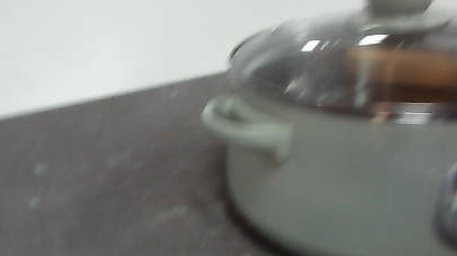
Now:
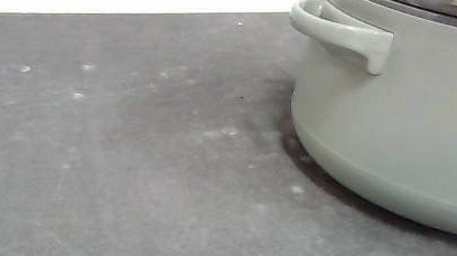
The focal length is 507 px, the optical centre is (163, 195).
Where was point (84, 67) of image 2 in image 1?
[36, 170]
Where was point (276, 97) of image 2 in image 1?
[216, 167]
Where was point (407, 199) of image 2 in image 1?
out of view
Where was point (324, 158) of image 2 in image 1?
[264, 228]
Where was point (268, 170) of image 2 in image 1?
[219, 244]
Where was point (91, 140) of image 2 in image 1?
[53, 247]
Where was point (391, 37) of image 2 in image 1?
[291, 127]
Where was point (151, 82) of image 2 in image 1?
[101, 173]
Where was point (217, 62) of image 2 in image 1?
[159, 139]
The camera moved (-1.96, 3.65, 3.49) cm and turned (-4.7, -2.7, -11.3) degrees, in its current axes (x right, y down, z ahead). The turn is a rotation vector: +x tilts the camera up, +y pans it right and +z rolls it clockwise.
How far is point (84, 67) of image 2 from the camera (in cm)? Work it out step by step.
Match in image 1: (36, 170)
Lens distortion: small
With the camera's turn undone = (36, 170) rotated by (4.7, 2.7, 11.3) degrees = (71, 107)
Shift in y = 107 - 67 = 40 px
Pixels from centre = 107 - 195 = -88 px
Depth = (focal length * move down - pixels from centre * move ahead) / shift = (507 * 3.65 - (-88) * 3.49) / 40 = (1850.55 - (-307.12)) / 40 = 2157.67 / 40 = 53.9 cm
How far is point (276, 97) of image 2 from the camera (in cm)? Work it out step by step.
Match in image 1: (216, 167)
Lens distortion: small
With the camera's turn undone = (216, 167) rotated by (4.7, 2.7, 11.3) degrees = (249, 138)
Shift in y = 138 - 97 = 41 px
Pixels from centre = 138 - 195 = -57 px
Depth = (focal length * move down - pixels from centre * move ahead) / shift = (507 * 3.65 - (-57) * 3.49) / 41 = (1850.55 - (-198.93)) / 41 = 2049.48 / 41 = 50.0 cm
